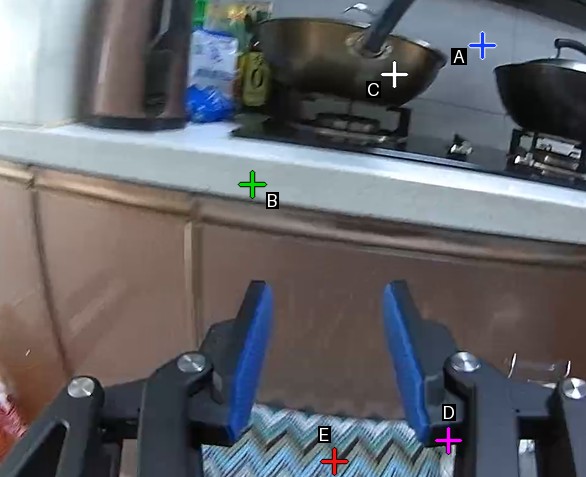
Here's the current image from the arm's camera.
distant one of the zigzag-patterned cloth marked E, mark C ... mark C
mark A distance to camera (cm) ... 76.4
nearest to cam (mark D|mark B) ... mark D
